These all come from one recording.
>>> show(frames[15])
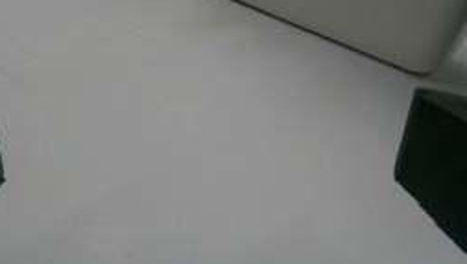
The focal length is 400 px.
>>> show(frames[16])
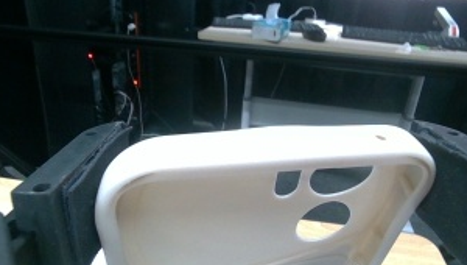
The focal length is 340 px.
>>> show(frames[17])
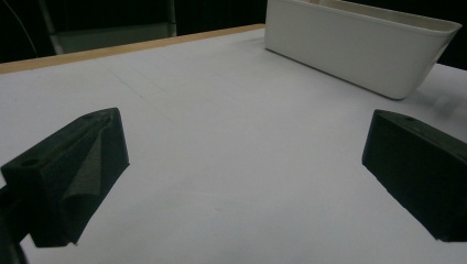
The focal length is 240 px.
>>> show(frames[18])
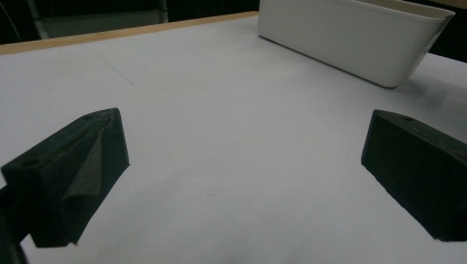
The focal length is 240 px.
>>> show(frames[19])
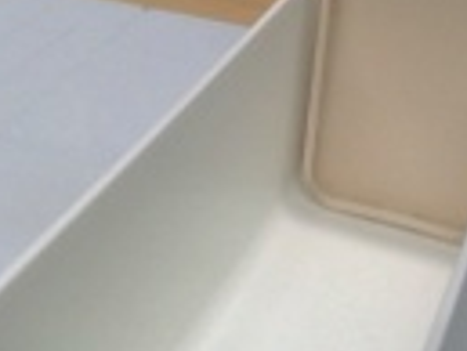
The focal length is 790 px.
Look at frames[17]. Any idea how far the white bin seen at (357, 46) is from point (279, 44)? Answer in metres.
About 0.139 m apart.

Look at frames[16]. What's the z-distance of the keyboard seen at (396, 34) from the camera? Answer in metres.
It's 1.265 m away.

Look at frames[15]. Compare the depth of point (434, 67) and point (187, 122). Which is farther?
Point (434, 67), by depth.

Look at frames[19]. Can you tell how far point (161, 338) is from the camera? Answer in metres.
It's about 0.269 m away.

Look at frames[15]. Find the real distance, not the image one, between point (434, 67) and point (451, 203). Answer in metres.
My estimate is 0.324 m.

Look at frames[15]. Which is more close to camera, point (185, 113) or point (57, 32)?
Point (185, 113) is the nearer one.

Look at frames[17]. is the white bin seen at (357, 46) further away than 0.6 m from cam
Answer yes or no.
no

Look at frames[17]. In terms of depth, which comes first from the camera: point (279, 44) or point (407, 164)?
Point (407, 164) is the nearer one.

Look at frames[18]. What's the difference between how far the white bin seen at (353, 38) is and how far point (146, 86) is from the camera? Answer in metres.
The gap is 0.053 m.

